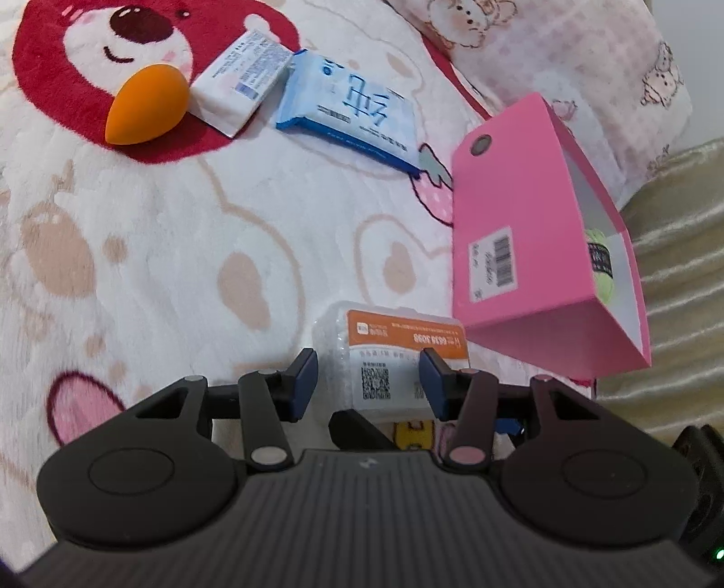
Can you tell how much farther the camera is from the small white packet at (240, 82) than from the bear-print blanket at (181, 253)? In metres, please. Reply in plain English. It's 0.027 m deeper.
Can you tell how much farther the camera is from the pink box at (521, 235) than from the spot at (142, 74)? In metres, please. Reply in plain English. It's 0.095 m deeper.
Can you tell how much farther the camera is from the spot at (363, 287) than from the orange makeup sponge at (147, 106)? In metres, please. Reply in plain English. It's 0.079 m deeper.
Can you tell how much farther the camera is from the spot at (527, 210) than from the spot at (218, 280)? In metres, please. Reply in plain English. It's 0.065 m deeper.
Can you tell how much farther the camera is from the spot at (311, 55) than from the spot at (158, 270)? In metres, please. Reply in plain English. It's 0.078 m deeper.
